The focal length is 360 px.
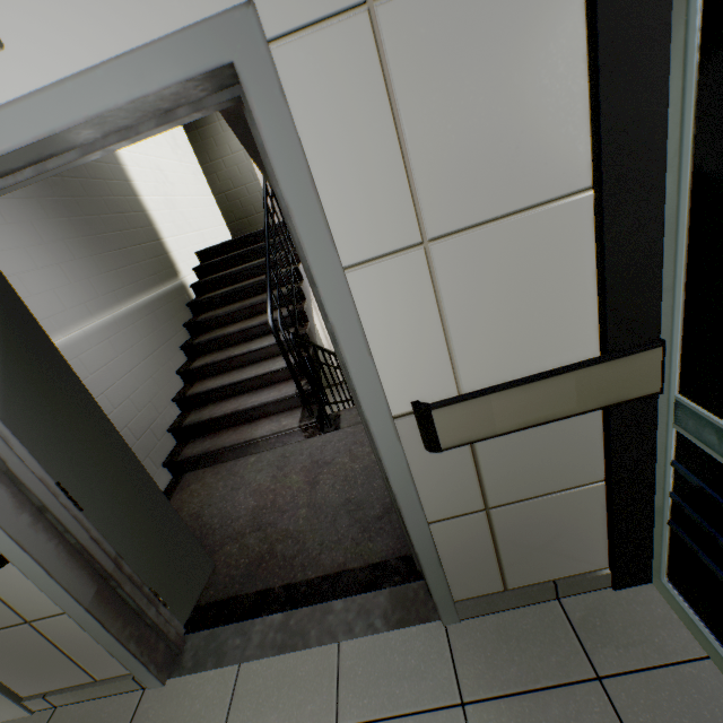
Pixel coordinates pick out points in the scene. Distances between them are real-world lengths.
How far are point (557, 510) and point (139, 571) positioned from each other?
1.97 m

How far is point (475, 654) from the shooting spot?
1.48m

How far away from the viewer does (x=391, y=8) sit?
0.75 m

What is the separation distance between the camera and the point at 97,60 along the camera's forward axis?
0.78m

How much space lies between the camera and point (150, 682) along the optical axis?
174 cm

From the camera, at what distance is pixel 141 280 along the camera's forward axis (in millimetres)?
3803

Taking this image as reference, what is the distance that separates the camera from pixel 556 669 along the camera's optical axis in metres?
1.36

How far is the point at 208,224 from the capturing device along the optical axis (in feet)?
19.4

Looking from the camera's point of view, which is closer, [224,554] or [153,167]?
[224,554]

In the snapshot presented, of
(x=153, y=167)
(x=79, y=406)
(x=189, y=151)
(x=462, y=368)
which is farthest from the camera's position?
(x=189, y=151)

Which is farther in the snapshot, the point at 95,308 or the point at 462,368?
the point at 95,308

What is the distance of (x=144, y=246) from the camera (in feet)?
13.2

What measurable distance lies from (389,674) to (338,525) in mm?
859

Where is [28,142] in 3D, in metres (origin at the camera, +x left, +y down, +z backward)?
(0.75, -0.49, -0.81)

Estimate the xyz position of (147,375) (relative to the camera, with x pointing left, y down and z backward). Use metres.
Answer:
(2.05, 0.14, -3.47)

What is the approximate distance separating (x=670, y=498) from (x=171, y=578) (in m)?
2.34

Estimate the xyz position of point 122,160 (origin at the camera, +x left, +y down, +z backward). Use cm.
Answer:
(271, -227, -409)

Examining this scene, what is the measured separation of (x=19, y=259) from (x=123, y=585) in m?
2.36

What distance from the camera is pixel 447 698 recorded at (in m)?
1.39

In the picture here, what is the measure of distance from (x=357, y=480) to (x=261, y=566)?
0.80 metres

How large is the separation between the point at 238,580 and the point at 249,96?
2.37 m

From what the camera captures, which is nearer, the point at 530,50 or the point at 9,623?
the point at 530,50

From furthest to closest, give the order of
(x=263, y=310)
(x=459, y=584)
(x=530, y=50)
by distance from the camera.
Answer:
(x=263, y=310), (x=459, y=584), (x=530, y=50)
